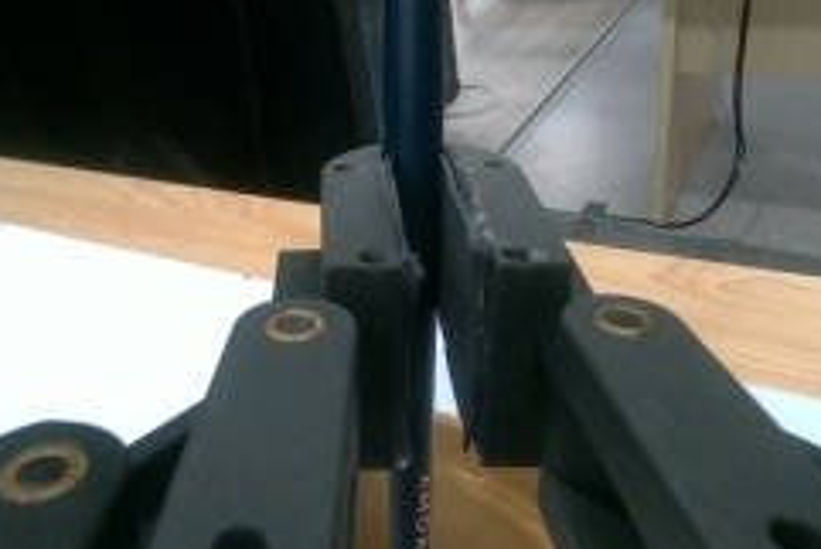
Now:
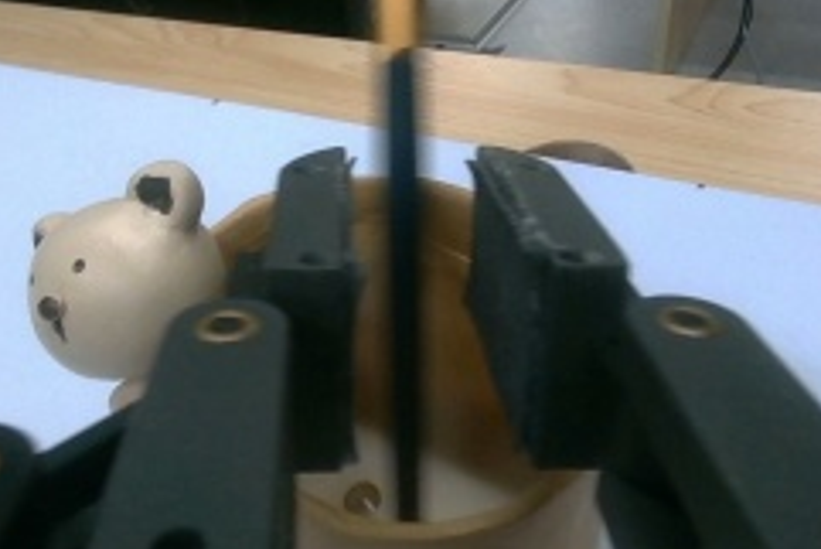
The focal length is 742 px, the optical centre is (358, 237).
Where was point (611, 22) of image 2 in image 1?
[612, 153]
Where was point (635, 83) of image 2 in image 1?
[620, 259]
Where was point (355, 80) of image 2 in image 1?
hidden
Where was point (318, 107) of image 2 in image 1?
hidden
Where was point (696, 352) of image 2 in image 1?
on the gripper
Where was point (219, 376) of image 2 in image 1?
on the gripper
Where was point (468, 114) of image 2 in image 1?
hidden
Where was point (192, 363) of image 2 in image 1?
on the gripper
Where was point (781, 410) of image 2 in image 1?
on the gripper
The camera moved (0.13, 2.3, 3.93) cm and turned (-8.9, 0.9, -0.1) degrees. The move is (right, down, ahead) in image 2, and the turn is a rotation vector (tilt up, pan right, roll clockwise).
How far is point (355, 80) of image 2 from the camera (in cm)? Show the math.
In image 1: hidden, so can't triangulate
Depth ≈ 37.1 cm
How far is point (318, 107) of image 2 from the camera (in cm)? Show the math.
In image 1: hidden, so can't triangulate
Depth ≈ 35.5 cm
